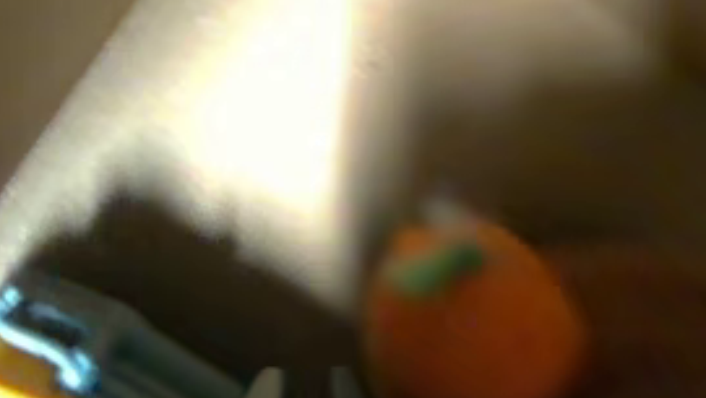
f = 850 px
Pixel column 605, row 22 has a depth from the camera of 12.4 cm.
Pixel column 590, row 388 has a depth from the camera of 10.8 cm.
Pixel column 225, row 94 has a depth from the camera of 12.5 cm.
Pixel column 256, row 396 has a depth from the camera of 8.9 cm.
Pixel column 191, row 120 has a depth from the camera of 12.6 cm.
Pixel column 308, row 167 has a depth from the camera of 12.8 cm.
Along the camera's viewing axis, pixel column 290, row 178 is 12.8 cm out.
The vector from pixel column 256, row 396 to pixel column 590, row 388 has a length of 4.4 cm.
